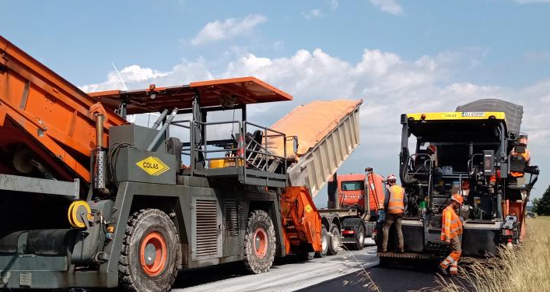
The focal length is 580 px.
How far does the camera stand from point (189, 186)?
26.5ft

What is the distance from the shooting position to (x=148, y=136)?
754 cm

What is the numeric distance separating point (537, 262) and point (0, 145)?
6.35 m

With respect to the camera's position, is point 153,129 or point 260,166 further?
point 260,166

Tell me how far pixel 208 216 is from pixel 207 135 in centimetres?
141

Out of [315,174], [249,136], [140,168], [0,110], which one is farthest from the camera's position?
[315,174]

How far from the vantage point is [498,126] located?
32.3ft

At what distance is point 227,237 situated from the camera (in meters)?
8.77

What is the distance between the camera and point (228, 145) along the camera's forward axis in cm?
945

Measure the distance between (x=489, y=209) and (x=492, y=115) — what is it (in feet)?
5.29

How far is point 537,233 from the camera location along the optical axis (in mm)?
14889

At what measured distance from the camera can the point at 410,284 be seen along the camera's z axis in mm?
7693

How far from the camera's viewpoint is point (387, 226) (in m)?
9.77

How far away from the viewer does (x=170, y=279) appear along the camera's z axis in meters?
7.43

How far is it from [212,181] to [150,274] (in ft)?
6.39

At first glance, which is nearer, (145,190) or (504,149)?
(145,190)

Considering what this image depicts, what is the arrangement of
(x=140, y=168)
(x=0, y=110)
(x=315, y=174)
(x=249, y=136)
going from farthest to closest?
(x=315, y=174)
(x=249, y=136)
(x=140, y=168)
(x=0, y=110)

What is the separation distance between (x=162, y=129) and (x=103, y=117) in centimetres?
96

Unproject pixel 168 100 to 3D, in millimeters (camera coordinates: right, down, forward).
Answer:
(-1664, -716, 9274)

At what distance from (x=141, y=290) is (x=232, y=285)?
1607 mm

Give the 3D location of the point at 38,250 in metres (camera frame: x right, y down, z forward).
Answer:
(-2.70, 1.20, 6.81)

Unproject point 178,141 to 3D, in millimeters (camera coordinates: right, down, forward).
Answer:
(-1327, -60, 8131)

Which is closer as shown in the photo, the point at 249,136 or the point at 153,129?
the point at 153,129
